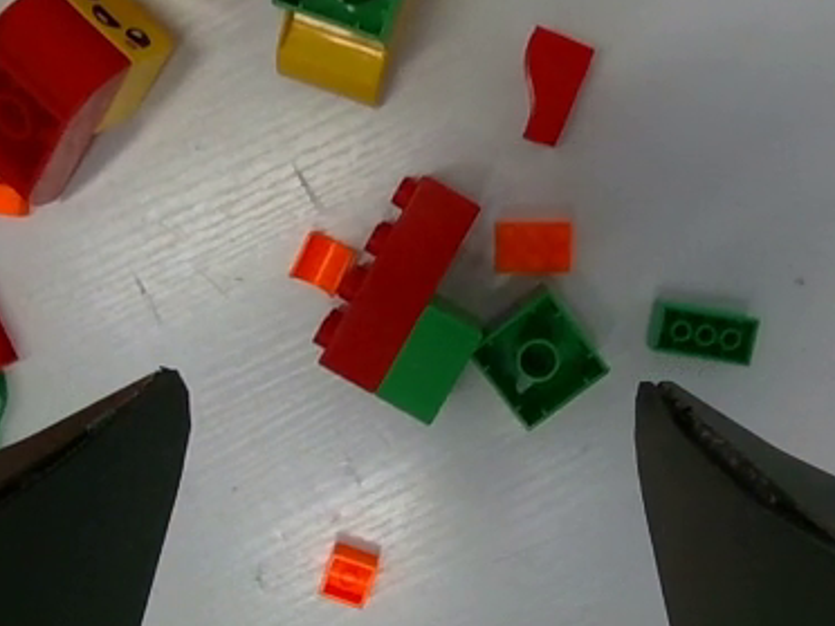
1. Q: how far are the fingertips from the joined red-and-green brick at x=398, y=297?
about 10.7 centimeters
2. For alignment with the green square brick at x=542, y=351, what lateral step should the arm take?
right by 3.5 centimeters
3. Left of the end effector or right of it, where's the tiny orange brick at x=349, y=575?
left
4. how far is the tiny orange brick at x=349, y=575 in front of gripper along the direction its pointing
about 3.1 centimeters
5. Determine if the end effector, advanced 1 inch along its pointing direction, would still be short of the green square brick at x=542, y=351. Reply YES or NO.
YES
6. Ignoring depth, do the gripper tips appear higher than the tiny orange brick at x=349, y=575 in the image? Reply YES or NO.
YES
